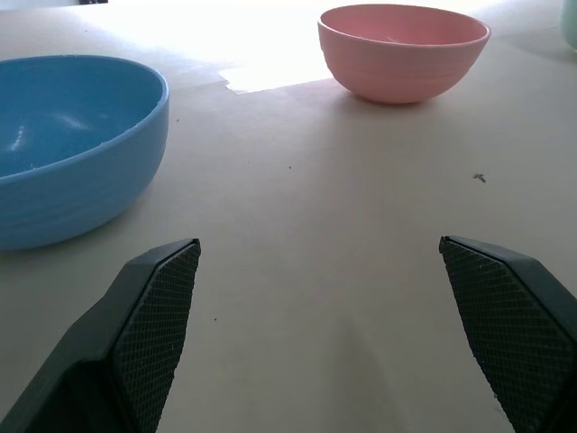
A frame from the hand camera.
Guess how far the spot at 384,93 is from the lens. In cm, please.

27.3

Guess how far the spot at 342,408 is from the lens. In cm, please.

11.9

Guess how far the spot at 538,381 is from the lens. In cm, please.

6.4

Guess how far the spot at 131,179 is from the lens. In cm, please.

15.9

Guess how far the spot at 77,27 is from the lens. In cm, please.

47.1

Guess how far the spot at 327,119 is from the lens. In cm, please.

28.0

